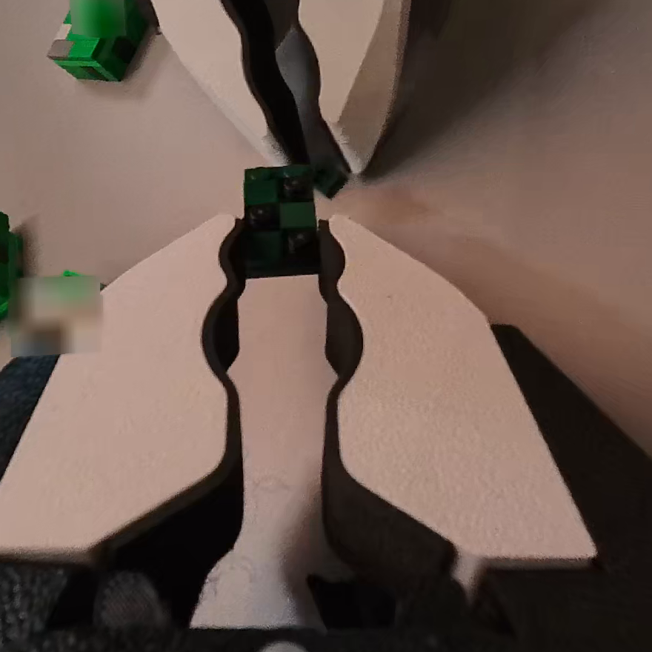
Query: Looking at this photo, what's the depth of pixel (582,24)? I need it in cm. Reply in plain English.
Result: Pixel (582,24) sits about 14.8 cm away.
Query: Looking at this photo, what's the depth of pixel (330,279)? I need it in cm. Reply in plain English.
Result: Pixel (330,279) sits about 11.3 cm away.
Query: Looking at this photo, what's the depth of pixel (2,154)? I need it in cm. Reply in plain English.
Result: Pixel (2,154) sits about 25.5 cm away.
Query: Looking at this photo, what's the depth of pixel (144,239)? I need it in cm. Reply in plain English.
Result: Pixel (144,239) sits about 19.8 cm away.
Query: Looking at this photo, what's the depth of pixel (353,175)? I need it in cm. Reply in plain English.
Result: Pixel (353,175) sits about 16.6 cm away.
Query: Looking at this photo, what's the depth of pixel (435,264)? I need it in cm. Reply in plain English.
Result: Pixel (435,264) sits about 14.9 cm away.
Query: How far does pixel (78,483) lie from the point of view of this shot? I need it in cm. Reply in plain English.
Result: Pixel (78,483) sits about 7.0 cm away.
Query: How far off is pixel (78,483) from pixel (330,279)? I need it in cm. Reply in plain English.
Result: Roughly 5.9 cm.
